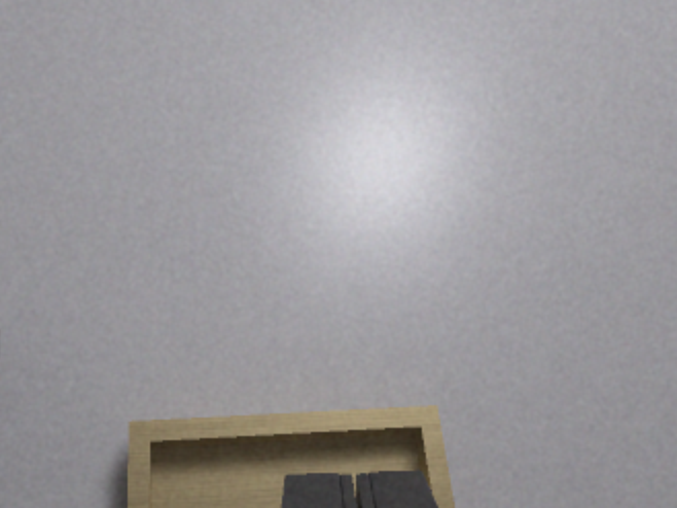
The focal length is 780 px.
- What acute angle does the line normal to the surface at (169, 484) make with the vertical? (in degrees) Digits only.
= 0
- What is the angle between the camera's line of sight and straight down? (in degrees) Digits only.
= 28
